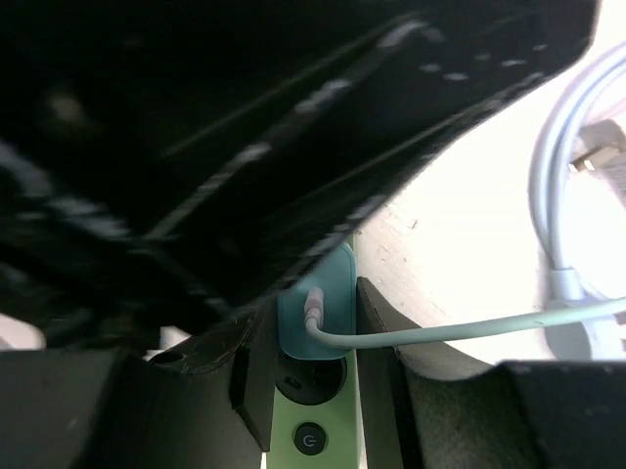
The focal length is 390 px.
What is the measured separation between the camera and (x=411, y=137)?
0.066 m

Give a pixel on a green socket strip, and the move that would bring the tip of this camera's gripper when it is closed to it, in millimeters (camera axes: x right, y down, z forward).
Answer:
[328,430], offset (5, 68, 24)

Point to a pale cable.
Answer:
[469, 327]

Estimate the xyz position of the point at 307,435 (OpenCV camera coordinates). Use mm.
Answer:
(-6, 88, 173)

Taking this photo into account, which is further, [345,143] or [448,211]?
[448,211]

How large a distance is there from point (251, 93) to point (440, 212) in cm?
16.8

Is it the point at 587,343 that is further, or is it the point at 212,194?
the point at 587,343

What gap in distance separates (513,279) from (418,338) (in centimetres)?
14.0

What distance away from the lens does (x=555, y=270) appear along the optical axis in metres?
0.200

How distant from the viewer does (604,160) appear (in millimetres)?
179

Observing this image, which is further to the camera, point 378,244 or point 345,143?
point 378,244

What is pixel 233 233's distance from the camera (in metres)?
0.062

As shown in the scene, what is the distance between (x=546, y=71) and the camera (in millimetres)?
65

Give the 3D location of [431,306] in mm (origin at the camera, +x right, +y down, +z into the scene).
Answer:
(59, 35, 206)

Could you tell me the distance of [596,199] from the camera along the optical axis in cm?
19.6

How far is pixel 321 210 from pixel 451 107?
2.8 cm

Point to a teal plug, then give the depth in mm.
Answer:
[319,297], 130 mm

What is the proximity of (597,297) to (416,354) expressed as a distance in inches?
6.90

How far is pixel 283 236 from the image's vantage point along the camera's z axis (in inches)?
2.53

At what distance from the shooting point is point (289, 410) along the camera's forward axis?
6.77 inches
